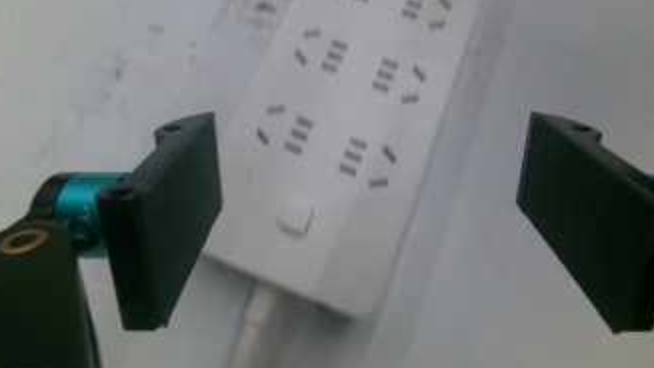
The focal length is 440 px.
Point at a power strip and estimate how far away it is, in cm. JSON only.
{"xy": [333, 131], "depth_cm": 19.0}
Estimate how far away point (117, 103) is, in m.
0.22
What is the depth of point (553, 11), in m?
0.25
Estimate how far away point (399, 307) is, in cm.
19.5
